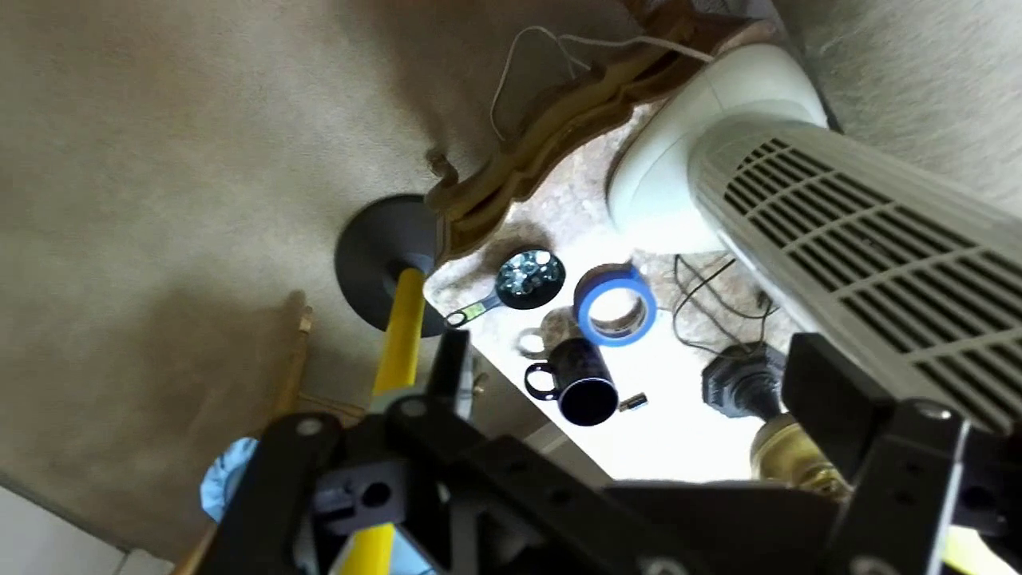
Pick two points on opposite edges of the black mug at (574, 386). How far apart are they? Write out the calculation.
Actual span ≈ 11.6 cm
Edges: (550, 353), (602, 422)
Span in the image = √((602 - 550)² + (422 - 353)²) = 86 px
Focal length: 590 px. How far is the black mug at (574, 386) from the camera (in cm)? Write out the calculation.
Depth = focal length × actual span / span in the image = 590 × 11.6 / 86 = 79.6 cm
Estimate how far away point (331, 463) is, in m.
0.101
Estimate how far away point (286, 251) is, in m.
1.327
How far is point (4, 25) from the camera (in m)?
1.067
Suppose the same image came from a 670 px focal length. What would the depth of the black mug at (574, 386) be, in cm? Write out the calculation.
Depth = focal length × actual span / span in the image = 670 × 11.6 / 86 = 90.4 cm
